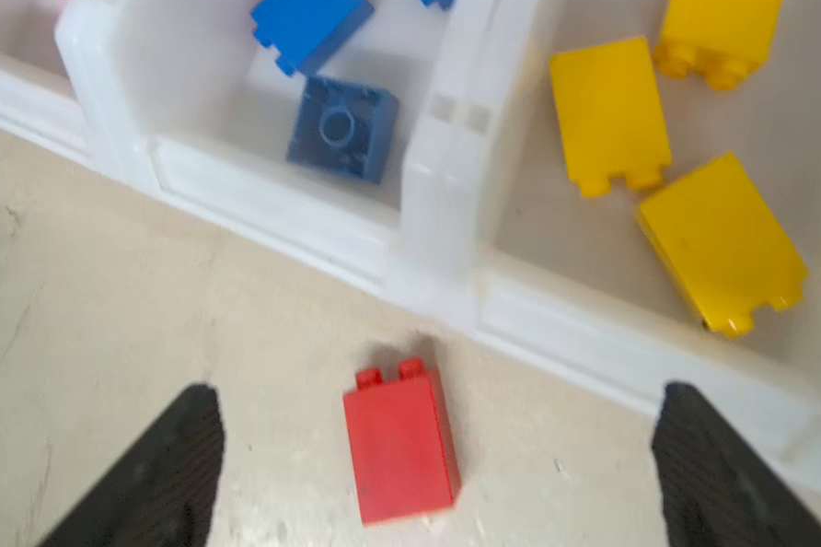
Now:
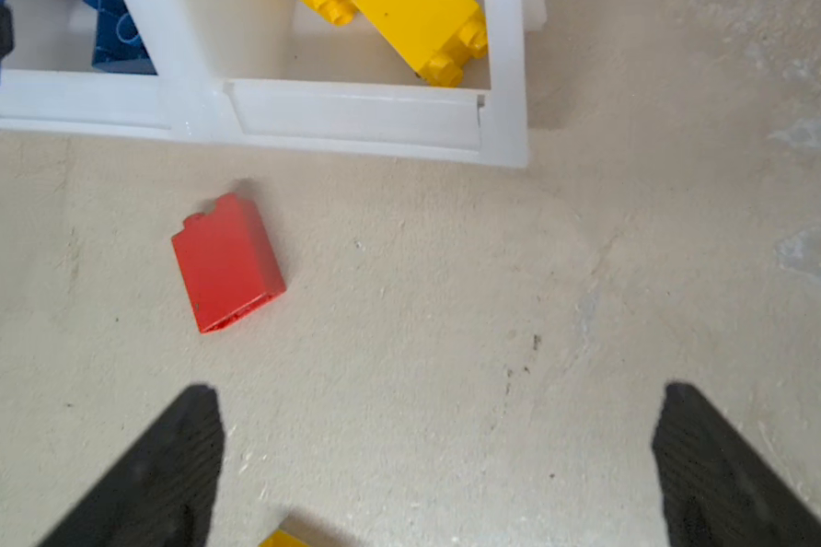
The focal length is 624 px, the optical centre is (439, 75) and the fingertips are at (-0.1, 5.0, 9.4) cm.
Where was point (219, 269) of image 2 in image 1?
[395, 454]
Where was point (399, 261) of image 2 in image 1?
[609, 506]
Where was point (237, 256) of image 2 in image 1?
[422, 448]
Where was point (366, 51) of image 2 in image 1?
[609, 235]
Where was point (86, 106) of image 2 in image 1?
[281, 221]
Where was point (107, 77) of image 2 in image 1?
[319, 205]
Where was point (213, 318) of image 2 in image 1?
[379, 510]
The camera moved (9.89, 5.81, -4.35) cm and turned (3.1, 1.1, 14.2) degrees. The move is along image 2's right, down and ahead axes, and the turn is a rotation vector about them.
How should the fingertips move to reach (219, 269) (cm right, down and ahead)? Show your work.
In image 1: (395, 454)
Lens distortion: small
With the camera's turn undone = (395, 454) rotated by (-3.1, -1.1, -14.2) degrees = (483, 502)
Disparity in x = 483 - 219 = 264 px
Pixels from centre = 483 - 439 = 44 px
Depth = (focal length * move right - pixels from centre * move ahead) / disparity = (624 * 9.89 - 44 * (-4.35)) / 264 = (6171.36 - (-191.4)) / 264 = 6362.76 / 264 = 24.1 cm
Right of the camera: about -8.5 cm
Down from the camera: about 7.0 cm
From the fingertips = (right, down, depth) - fingertips = (-8.5, 7.0, 24.1) - (-0.1, 5.0, 9.4) = (-8.4, 2.0, 14.7) cm
Would closing now pinch that exact spot? no
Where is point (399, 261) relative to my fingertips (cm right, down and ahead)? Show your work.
In image 1: (609, 506)
Lens distortion: small
With the camera's turn undone = (609, 506) rotated by (-3.1, -1.1, -14.2) degrees = (710, 498)
Disparity in x = 710 - 399 = 311 px
Pixels from centre = 710 - 439 = 271 px
Depth = (focal length * move right - pixels from centre * move ahead) / disparity = (624 * 9.89 - 271 * (-4.35)) / 311 = (6171.36 - (-1178.85)) / 311 = 7350.21 / 311 = 23.6 cm
Right of the camera: about -1.5 cm
Down from the camera: about 6.6 cm
From the fingertips = (right, down, depth) - fingertips = (-1.5, 6.6, 23.6) - (-0.1, 5.0, 9.4) = (-1.4, 1.6, 14.2) cm
Would closing now pinch that exact spot? no
